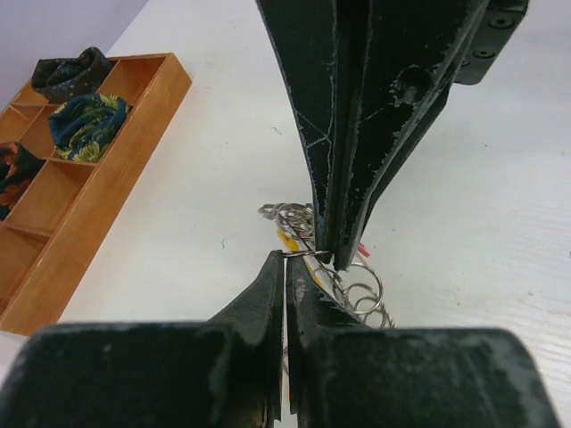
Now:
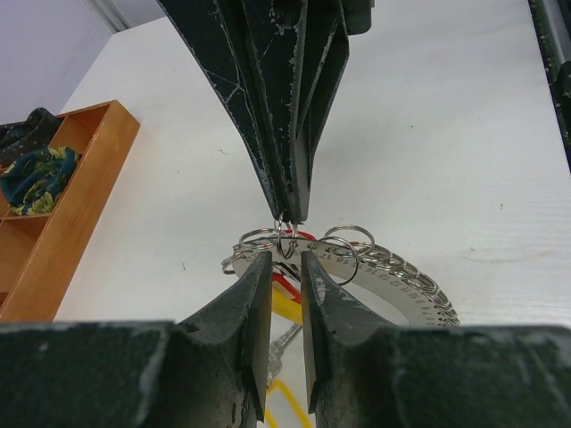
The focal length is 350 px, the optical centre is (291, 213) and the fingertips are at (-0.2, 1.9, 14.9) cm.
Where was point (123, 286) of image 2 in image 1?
[160, 250]
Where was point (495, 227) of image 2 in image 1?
[560, 276]
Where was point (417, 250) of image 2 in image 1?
[470, 280]
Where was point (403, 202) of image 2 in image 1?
[464, 226]
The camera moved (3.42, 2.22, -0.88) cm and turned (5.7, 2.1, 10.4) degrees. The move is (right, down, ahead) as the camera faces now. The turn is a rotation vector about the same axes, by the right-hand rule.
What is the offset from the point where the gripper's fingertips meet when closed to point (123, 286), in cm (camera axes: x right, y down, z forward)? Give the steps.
In image 1: (160, 250)
Lens distortion: small
Corrected for the turn = (160, 250) rotated by (-5.7, -2.1, -10.4) degrees = (155, 312)
Shift in x = 155 - 123 = 32 px
Pixels from centre = 155 - 291 = -136 px
Depth = (focal length * move right - pixels from centre * move ahead) / shift = (350 * 3.42 - (-136) * (-0.88)) / 32 = (1197 - 119.68) / 32 = 1077.32 / 32 = 33.7 cm
Right of the camera ~ -16.4 cm
Down from the camera ~ 7.2 cm
Offset = (right, down, depth) - fingertips = (-16.4, 7.2, 33.7) - (-0.2, 1.9, 14.9) = (-16.2, 5.3, 18.8) cm
Between the fingers? no
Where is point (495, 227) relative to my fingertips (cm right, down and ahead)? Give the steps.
In image 1: (560, 276)
Lens distortion: small
Corrected for the turn = (560, 276) rotated by (-5.7, -2.1, -10.4) degrees = (554, 262)
Shift in x = 554 - 495 = 59 px
Pixels from centre = 554 - 291 = 263 px
Depth = (focal length * move right - pixels from centre * move ahead) / shift = (350 * 3.42 - 263 * (-0.88)) / 59 = (1197 - (-231.44)) / 59 = 1428.44 / 59 = 24.2 cm
Right of the camera ~ 14.3 cm
Down from the camera ~ 1.0 cm
Offset = (right, down, depth) - fingertips = (14.3, 1.0, 24.2) - (-0.2, 1.9, 14.9) = (14.5, -0.9, 9.3) cm
Between the fingers? no
